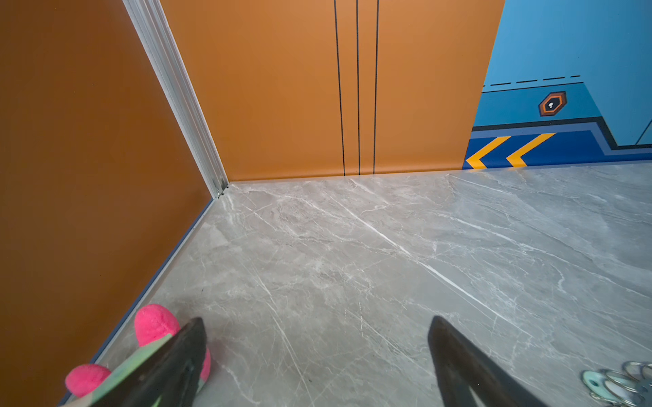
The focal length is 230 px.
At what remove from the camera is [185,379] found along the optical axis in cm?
8.0

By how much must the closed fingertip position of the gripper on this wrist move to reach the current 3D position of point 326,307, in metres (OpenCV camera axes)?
(0.009, 0.084, 0.207)

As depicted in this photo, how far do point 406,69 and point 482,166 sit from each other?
283 mm

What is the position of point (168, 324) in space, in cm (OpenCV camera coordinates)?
(-16.4, 12.8, 24.9)

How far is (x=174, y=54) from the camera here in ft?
1.507

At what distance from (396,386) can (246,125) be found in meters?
0.520

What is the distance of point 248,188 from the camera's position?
1.831 ft

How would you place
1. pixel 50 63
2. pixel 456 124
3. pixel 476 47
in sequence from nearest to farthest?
pixel 50 63
pixel 476 47
pixel 456 124

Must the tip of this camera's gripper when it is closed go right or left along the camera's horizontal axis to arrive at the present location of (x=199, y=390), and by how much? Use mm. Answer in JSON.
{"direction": "left", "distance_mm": 121}

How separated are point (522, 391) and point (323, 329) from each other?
0.247 m

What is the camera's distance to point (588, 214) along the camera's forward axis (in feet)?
1.194

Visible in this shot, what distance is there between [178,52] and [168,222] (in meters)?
0.324

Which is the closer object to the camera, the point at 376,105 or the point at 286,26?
the point at 286,26

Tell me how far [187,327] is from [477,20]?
0.552 m

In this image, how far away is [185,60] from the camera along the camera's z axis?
472mm

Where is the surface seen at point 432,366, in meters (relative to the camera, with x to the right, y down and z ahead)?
(0.118, 0.163, 0.238)

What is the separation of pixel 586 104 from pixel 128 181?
85.4cm

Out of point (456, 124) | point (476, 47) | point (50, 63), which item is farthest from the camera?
point (456, 124)

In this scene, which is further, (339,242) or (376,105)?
(376,105)

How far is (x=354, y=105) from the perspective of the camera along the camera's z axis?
489mm

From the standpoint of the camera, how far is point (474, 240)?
1.157ft

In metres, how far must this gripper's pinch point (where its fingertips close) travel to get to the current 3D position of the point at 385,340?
0.210

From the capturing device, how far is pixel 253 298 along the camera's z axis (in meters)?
0.326

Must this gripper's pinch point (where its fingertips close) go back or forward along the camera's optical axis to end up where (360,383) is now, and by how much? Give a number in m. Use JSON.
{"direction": "forward", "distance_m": 0.140}

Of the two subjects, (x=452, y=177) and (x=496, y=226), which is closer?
(x=496, y=226)

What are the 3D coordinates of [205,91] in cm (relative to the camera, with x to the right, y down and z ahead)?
(-24.9, -22.2, 50.2)

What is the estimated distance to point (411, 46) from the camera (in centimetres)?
42.1
